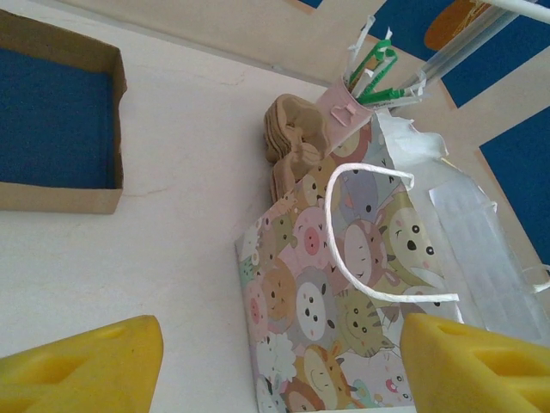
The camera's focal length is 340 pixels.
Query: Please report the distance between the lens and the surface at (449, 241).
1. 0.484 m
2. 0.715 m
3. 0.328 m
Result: 3
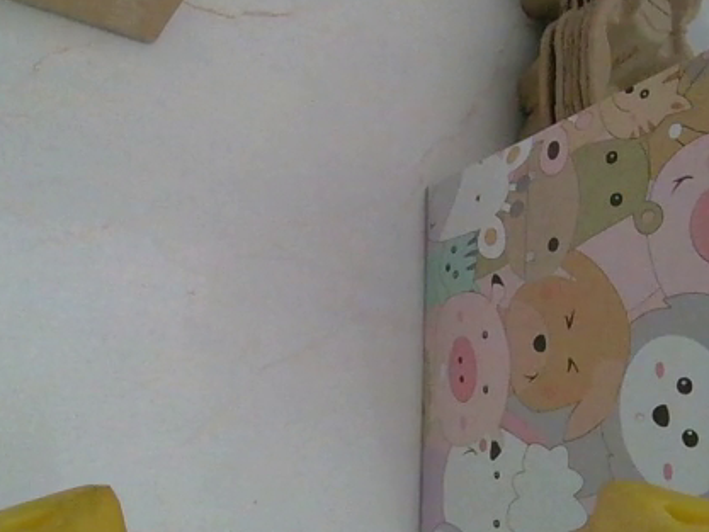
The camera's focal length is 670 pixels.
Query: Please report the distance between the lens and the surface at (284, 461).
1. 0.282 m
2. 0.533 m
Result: 1
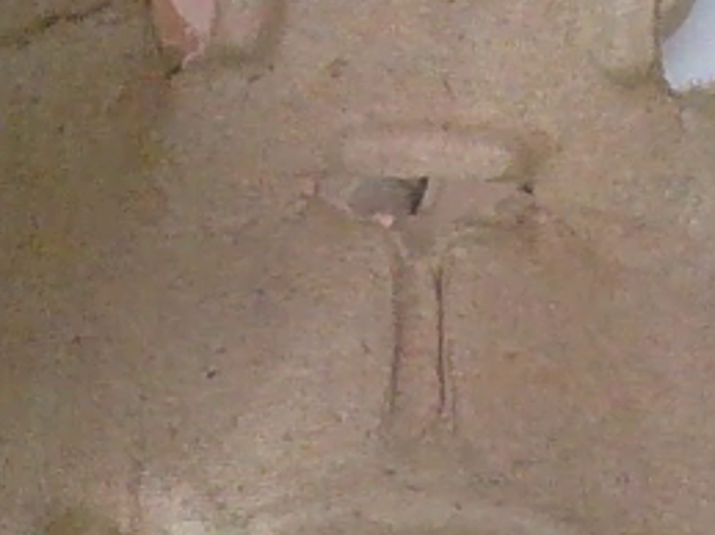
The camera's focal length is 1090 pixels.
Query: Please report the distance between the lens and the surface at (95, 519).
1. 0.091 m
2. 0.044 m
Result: 1
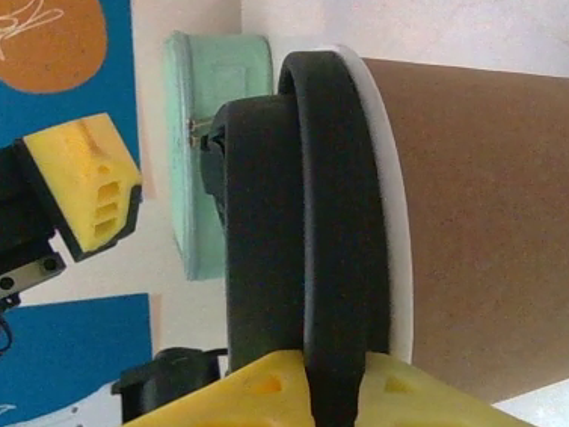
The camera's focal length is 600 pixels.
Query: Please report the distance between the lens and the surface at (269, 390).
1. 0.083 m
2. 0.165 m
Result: 1
